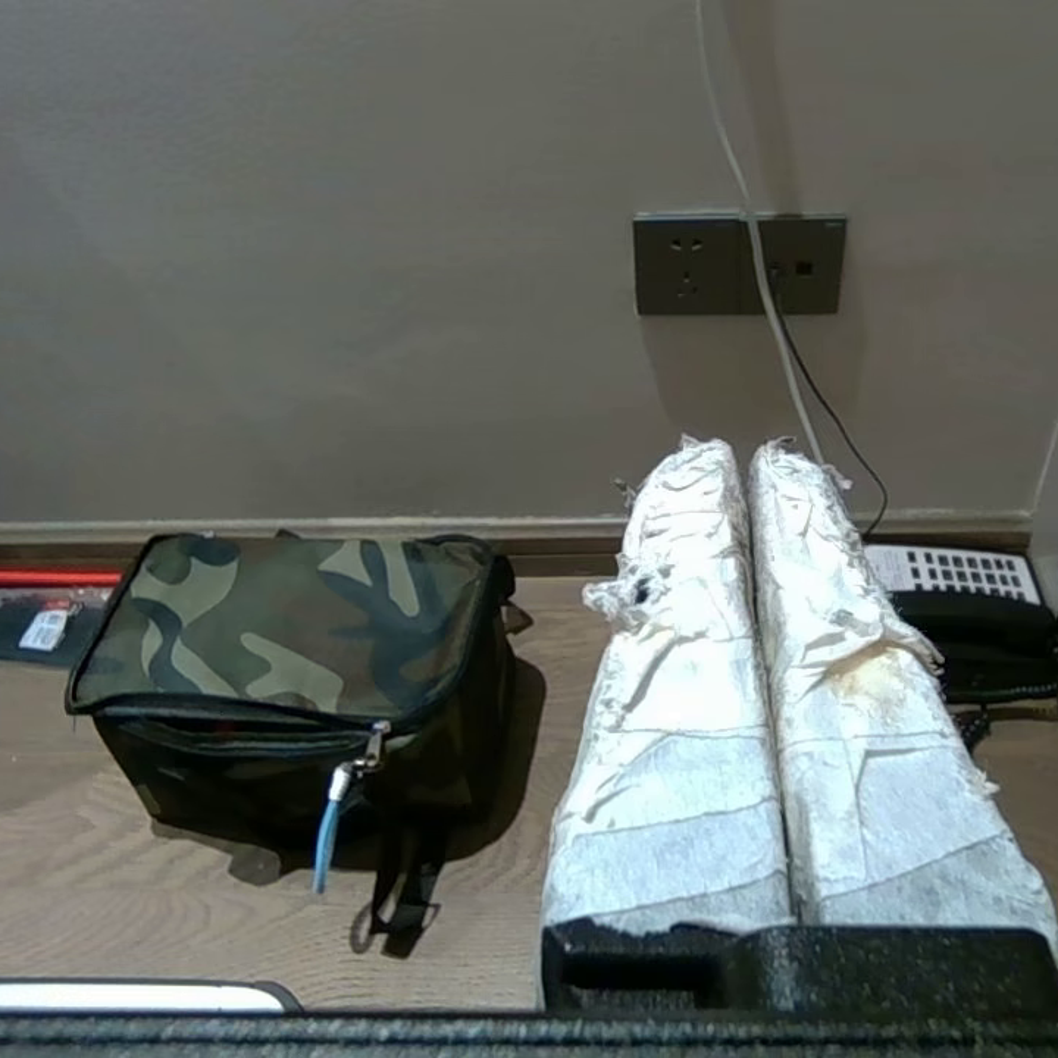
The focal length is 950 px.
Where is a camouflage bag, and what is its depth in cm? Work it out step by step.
Pixel: (282, 625)
Endpoints: (119, 586), (501, 768)
Size in the image = sqrt((501 - 119)^2 + (768 - 586)^2) = 423 px
Physical size ≈ 35.5 cm
Depth = focal length * physical size / size in the image = 950 * 35.5 / 423 = 79.7 cm
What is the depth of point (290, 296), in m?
0.826
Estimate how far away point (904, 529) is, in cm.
100.9
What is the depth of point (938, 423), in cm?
92.0
